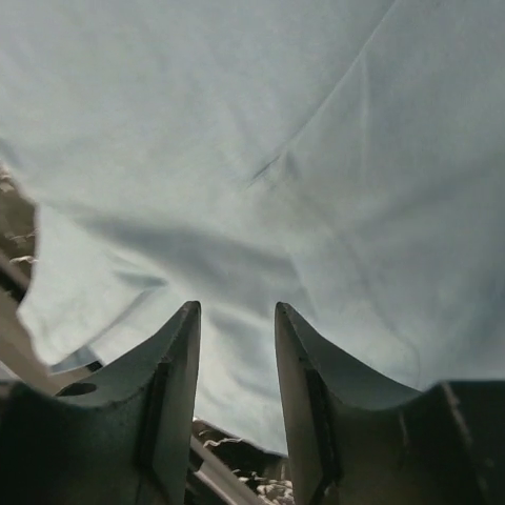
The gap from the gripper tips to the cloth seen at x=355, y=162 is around 7 centimeters.
